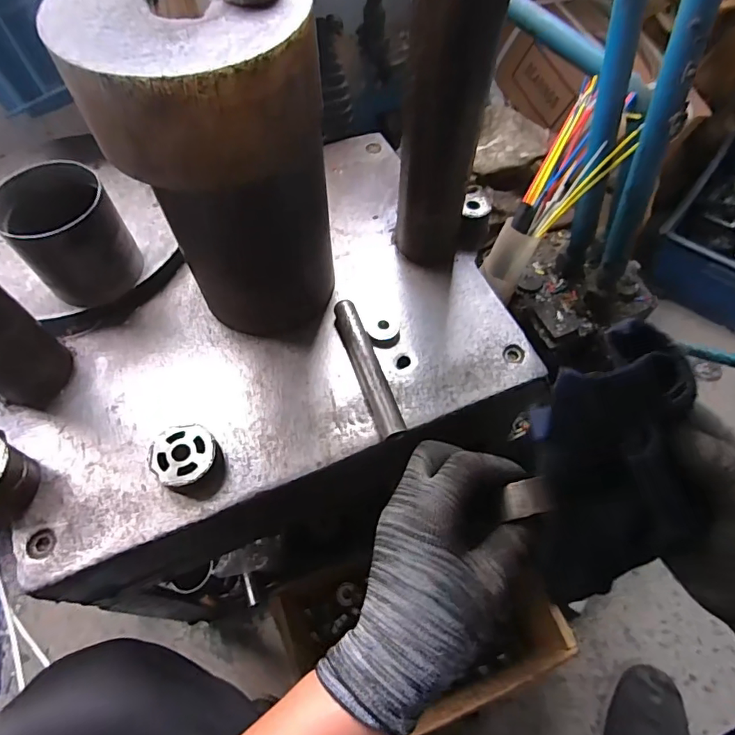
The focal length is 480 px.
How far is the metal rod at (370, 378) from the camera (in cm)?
43.5
